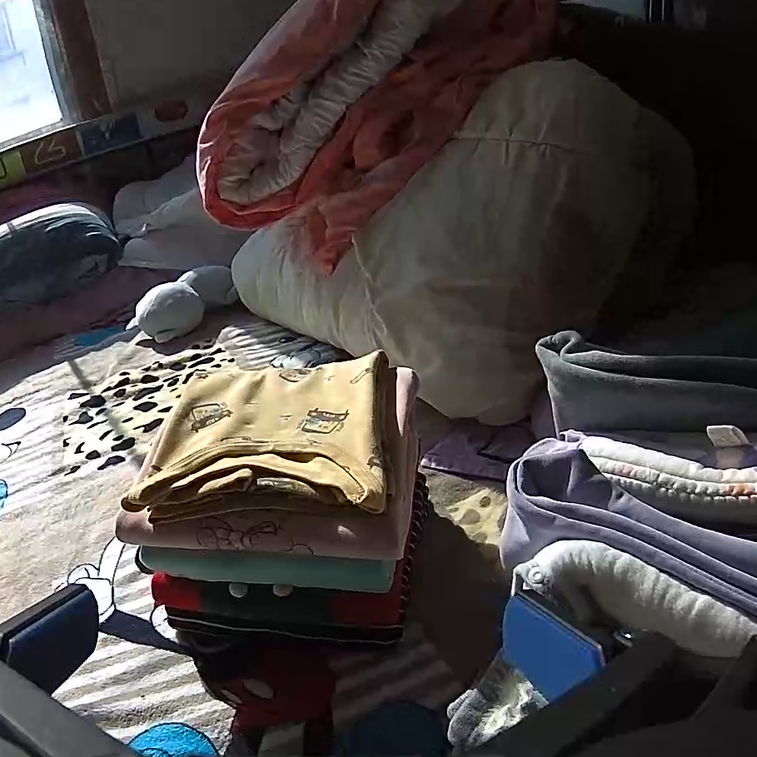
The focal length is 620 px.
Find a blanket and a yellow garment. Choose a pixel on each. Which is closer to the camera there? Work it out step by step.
Blanket: at (357, 87), depth ≈ 67.7 cm
Yellow garment: at (297, 440), depth ≈ 42.4 cm
Compare the depths: 42.4 < 67.7
Closer: yellow garment
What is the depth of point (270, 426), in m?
0.45
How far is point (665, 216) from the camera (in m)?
0.59
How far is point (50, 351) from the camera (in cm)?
113.4
